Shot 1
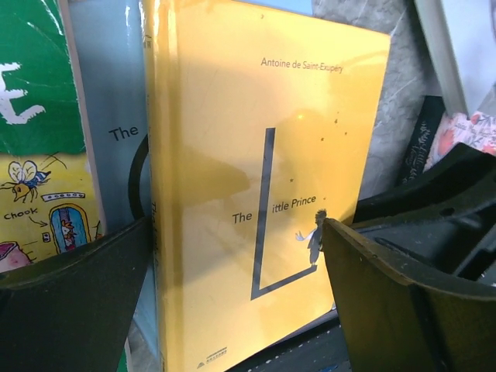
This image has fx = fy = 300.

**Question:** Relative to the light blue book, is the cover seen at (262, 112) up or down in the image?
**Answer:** down

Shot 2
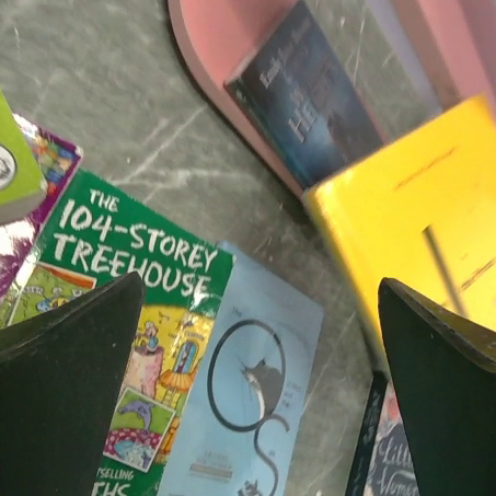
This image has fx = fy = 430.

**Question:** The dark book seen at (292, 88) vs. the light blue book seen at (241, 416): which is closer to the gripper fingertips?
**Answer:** the light blue book

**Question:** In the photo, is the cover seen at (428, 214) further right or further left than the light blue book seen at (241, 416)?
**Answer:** right

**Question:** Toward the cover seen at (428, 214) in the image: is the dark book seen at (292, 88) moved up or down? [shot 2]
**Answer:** down

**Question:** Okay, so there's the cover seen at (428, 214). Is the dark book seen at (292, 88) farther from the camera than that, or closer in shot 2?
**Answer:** farther

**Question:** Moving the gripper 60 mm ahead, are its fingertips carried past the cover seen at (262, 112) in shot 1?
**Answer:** yes

